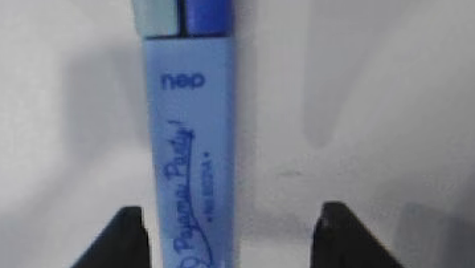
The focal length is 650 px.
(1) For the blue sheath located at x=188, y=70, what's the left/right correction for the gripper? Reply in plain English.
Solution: 0.8 cm left, roughly.
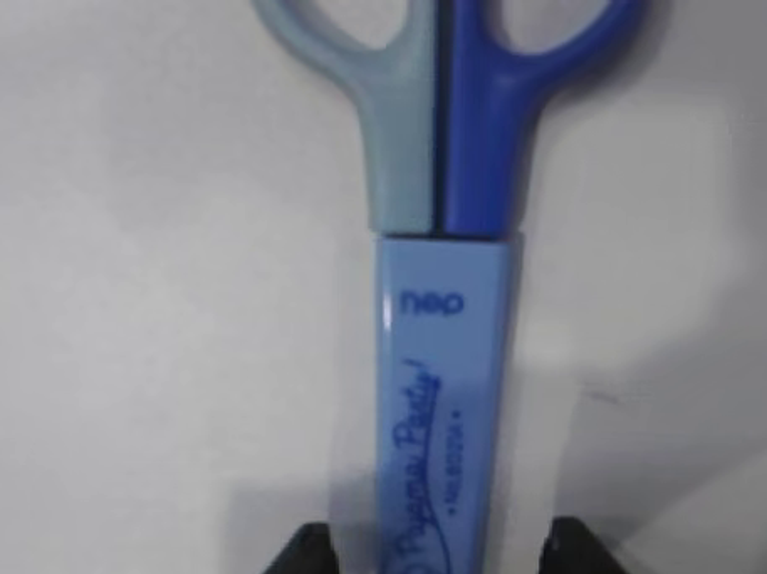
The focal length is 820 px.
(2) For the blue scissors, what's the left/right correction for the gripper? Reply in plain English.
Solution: 0.2 cm right, roughly.
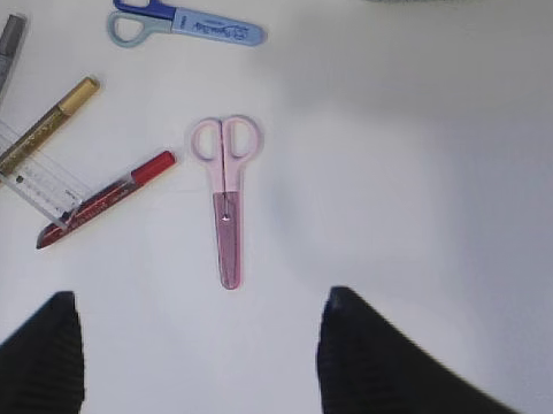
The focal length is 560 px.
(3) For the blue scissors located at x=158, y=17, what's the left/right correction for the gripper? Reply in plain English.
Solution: 2.3 cm left, roughly.
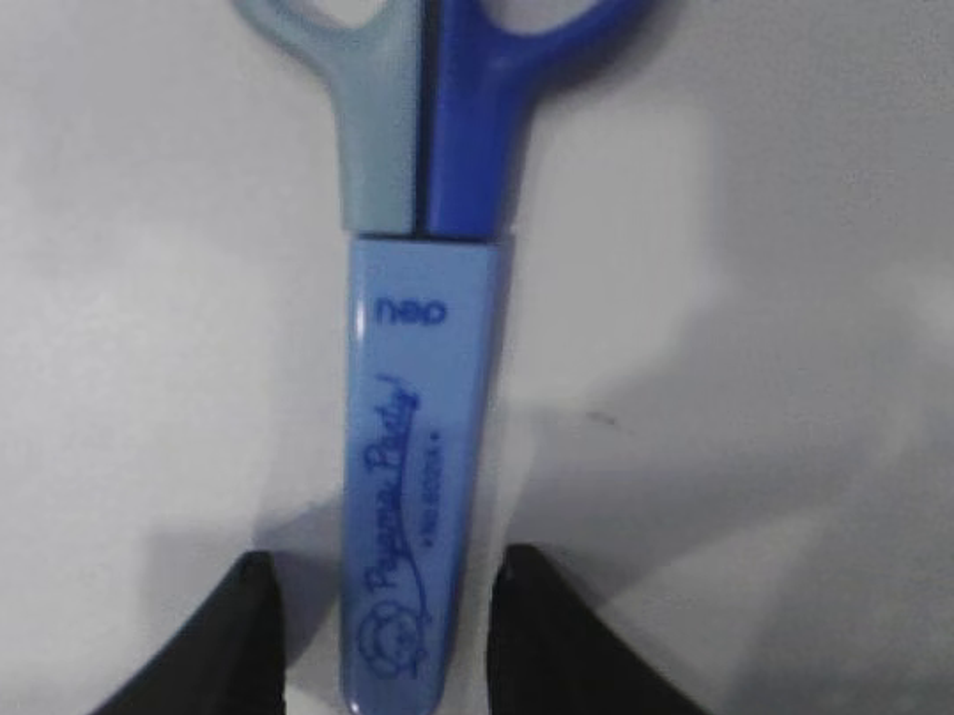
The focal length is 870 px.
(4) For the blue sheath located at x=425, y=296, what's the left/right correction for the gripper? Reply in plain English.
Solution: 0.5 cm right, roughly.
